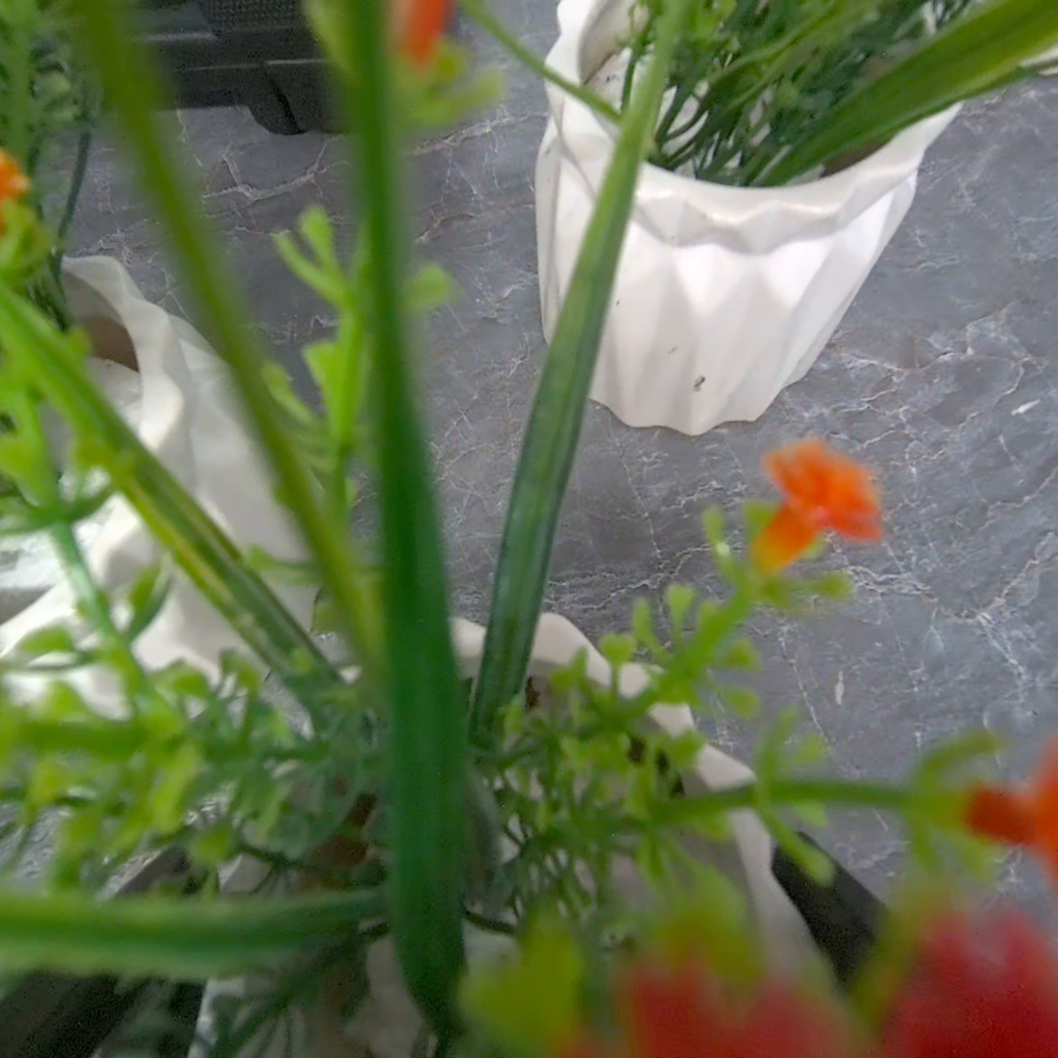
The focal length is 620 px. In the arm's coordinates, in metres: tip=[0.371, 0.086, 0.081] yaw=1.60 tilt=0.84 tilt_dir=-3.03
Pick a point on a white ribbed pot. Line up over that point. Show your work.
White ribbed pot: pixel (745, 265)
Spot straight below the gripper: (524, 850)
Gap right in the picture ≈ 0.051 m
Gap up in the picture ≈ 0.109 m
Picture right, in the arm's axes = (cos(yaw), sin(yaw)) = (cos(1.60), sin(1.60)) = (-0.029, 1.000)
Picture up, in the arm's axes = (-sin(yaw), cos(yaw)) = (-1.000, -0.029)
Move = gap right × picture right + gap up × picture up = 0.051 × (-0.029, 1.000) + 0.109 × (-1.000, -0.029) = (-0.110, 0.048) m
New position = tip + move = (0.371, 0.086) + (-0.110, 0.048) = (0.261, 0.134) m
Length of the move = √((-0.110)² + 0.048²) = 0.120 m
Lined up before the move (within 0.02 m)? 0.120 ≥ 0.02, so no
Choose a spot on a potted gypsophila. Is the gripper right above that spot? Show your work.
Potted gypsophila: pixel (812, 93)
Spot straight below the gripper: (524, 850)
Gap right in the picture ≈ 0.059 m
Gap up in the picture ≈ 0.122 m
Picture right, in the arm's axes = (cos(yaw), sin(yaw)) = (cos(1.60), sin(1.60)) = (-0.029, 1.000)
Picture up, in the arm's axes = (-sin(yaw), cos(yaw)) = (-1.000, -0.029)
Move = gap right × picture right + gap up × picture up = 0.059 × (-0.029, 1.000) + 0.122 × (-1.000, -0.029) = (-0.124, 0.055) m
New position = tip + move = (0.371, 0.086) + (-0.124, 0.055) = (0.247, 0.141) m
Length of the move = √((-0.124)² + 0.055²) = 0.136 m
Lined up (within 0.02 m)? 0.136 ≥ 0.02, so no
